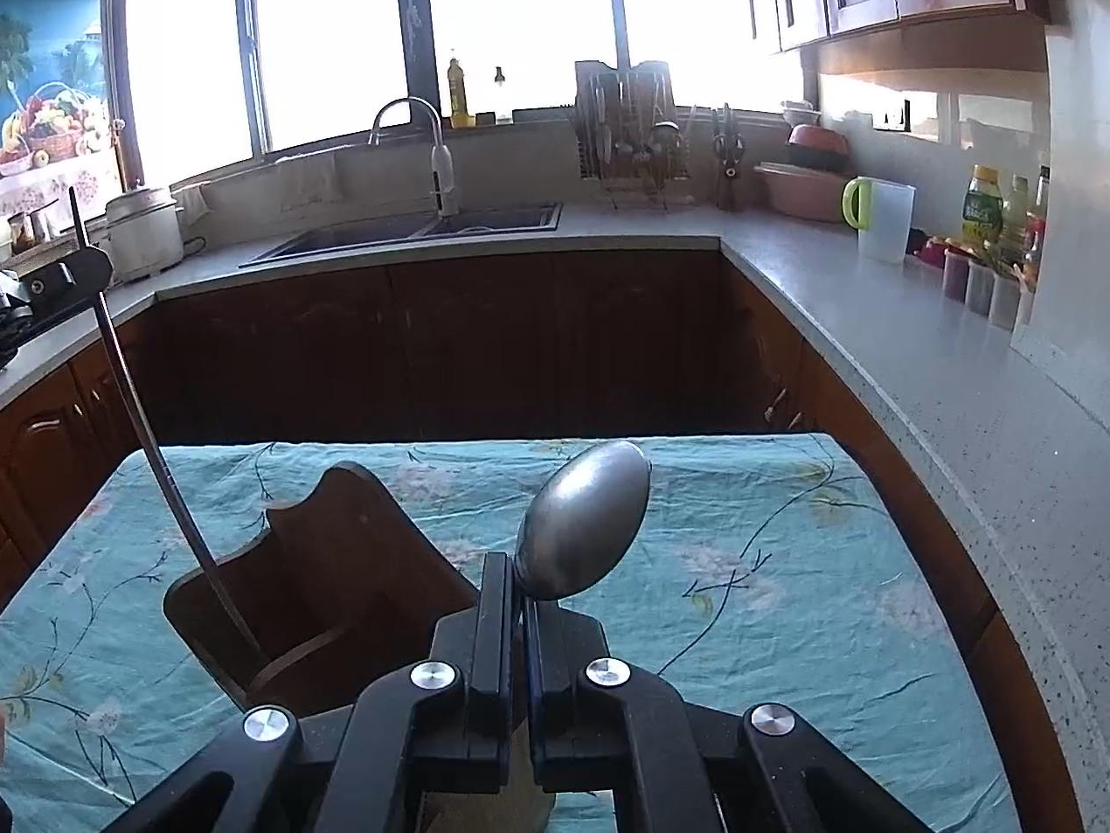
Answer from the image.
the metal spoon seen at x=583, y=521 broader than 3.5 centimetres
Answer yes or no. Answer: No
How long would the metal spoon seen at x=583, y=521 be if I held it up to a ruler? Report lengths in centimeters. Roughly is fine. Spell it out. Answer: Four centimetres
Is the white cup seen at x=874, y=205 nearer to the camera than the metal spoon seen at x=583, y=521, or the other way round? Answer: The metal spoon
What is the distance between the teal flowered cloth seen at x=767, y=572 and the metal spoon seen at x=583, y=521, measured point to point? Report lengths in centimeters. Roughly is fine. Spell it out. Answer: Thirty centimetres
